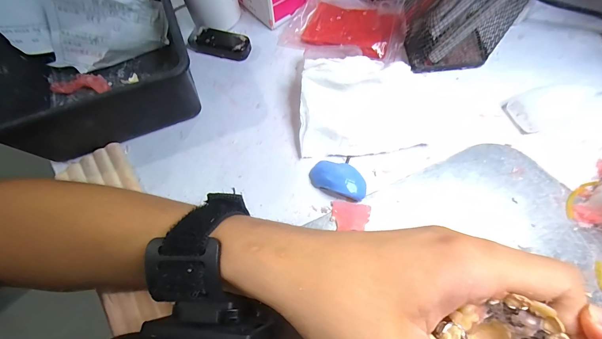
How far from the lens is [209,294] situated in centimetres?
13.3

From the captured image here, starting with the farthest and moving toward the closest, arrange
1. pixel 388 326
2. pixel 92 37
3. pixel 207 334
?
1. pixel 92 37
2. pixel 207 334
3. pixel 388 326

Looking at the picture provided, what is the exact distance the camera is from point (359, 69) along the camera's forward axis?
0.243 m

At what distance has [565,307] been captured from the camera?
0.370 ft

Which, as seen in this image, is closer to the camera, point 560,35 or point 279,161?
point 279,161

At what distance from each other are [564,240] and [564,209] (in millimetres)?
25

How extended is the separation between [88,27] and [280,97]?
20.1 centimetres

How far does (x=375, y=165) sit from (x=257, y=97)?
12.5 cm

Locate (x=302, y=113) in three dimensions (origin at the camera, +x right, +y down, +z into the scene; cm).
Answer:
(0.1, -4.6, 23.5)

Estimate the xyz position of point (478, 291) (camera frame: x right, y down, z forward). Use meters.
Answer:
(0.069, 0.048, 0.111)

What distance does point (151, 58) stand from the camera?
29.1cm

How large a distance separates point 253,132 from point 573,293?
222mm

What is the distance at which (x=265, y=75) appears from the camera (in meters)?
0.278

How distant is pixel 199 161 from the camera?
0.244m

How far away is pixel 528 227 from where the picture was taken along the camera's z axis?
20.9 cm

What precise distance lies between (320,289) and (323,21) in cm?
27.3

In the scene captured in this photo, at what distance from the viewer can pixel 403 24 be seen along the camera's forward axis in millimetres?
274

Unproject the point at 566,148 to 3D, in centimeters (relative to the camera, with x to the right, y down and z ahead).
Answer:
(22.2, -1.7, 23.6)

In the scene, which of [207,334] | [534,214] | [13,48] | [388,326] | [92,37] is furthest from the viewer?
[92,37]

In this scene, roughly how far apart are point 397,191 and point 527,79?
17.7 centimetres

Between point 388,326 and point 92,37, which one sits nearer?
point 388,326

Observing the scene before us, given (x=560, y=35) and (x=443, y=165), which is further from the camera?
(x=560, y=35)

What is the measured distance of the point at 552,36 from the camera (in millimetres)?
287
